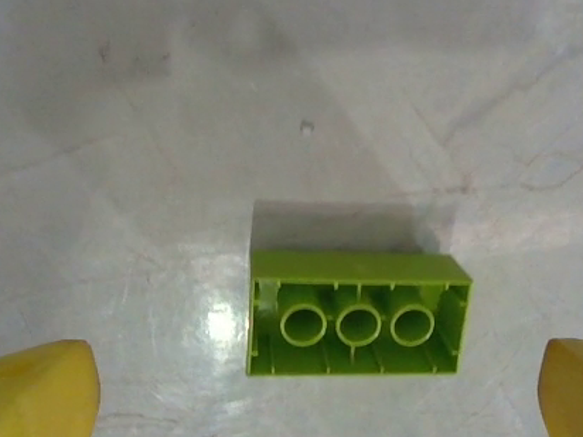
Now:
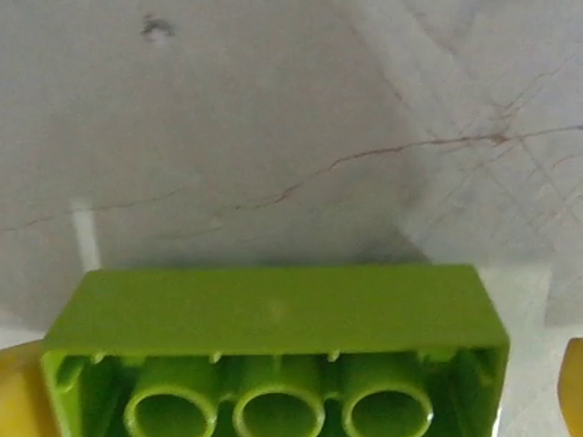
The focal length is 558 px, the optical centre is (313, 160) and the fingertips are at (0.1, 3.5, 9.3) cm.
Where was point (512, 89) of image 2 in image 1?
[471, 167]
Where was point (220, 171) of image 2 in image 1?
[325, 200]
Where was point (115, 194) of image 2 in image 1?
[267, 209]
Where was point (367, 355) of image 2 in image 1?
[402, 293]
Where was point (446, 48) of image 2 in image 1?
[442, 146]
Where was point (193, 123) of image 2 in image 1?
[316, 174]
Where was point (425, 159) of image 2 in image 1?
[428, 199]
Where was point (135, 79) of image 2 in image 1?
[291, 150]
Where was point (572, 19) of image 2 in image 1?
[498, 135]
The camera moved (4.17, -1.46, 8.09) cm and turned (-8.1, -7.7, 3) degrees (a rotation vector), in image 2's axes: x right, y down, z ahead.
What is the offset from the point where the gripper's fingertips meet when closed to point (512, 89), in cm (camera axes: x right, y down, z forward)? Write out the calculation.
In image 1: (471, 167)
Lens distortion: small
With the camera's turn undone = (471, 167) rotated by (8.1, 7.7, -3) degrees = (556, 75)
Parallax in x = 556 − 512 = 44 px
Pixels from centre = 556 − 313 = 243 px
Depth = (focal length × move right − pixels from centre × move ahead) / parallax = (558 × 4.17 − 243 × 8.09) / 44 = (2326.86 − 1965.87) / 44 = 360.99 / 44 = 8.2 cm
Right of the camera = (x − centre x) × depth / focal length = (512 − 313) × 8.2 / 558 = 2.9 cm
Down from the camera = (y − centre y) × depth / focal length = (89 − 160) × 8.2 / 558 = -1.0 cm
Offset = (right, down, depth) − fingertips = (2.9, -1.0, 8.2) − (0.1, 3.5, 9.3) = (2.8, -4.5, -1.1) cm
Between the fingers? no
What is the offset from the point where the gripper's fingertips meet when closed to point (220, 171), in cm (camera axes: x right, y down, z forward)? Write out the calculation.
In image 1: (325, 200)
Lens distortion: small
With the camera's turn undone = (325, 200) rotated by (8.1, 7.7, -3) degrees = (401, 118)
Parallax in x = 401 − 220 = 181 px
Pixels from centre = 401 − 313 = 88 px
Depth = (focal length × move right − pixels from centre × move ahead) / parallax = (558 × 4.17 − 88 × 8.09) / 181 = (2326.86 − 711.92) / 181 = 1614.94 / 181 = 8.9 cm
Right of the camera = (x − centre x) × depth / focal length = (220 − 313) × 8.9 / 558 = -1.5 cm
Down from the camera = (y − centre y) × depth / focal length = (171 − 160) × 8.9 / 558 = 0.2 cm
Offset = (right, down, depth) − fingertips = (-1.5, 0.2, 8.9) − (0.1, 3.5, 9.3) = (-1.6, -3.3, -0.4) cm
Between the fingers? no
